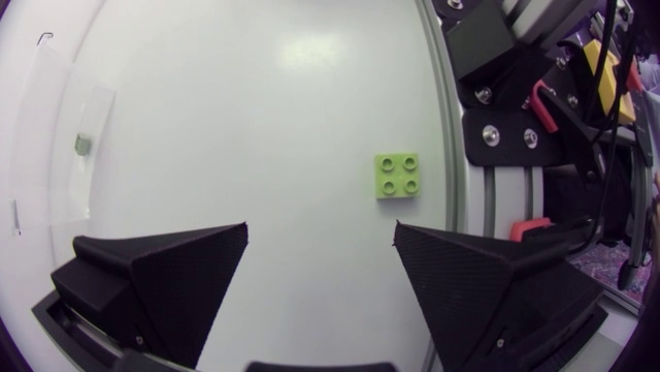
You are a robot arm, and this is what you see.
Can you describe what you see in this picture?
A small studded toy brick sits on a smooth white surface beyond two open black gripper fingers, with metal rails, black brackets and cables off to the right.
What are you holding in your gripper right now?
Nothing, it's empty
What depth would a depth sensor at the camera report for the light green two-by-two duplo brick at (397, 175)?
6.4 in.
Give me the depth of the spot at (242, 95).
8.1 in.
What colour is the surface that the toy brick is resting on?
White
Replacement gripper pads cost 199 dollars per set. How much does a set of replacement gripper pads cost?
A set of replacement gripper pads costs 199 dollars.
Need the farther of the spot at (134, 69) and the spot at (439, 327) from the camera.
The spot at (134, 69).
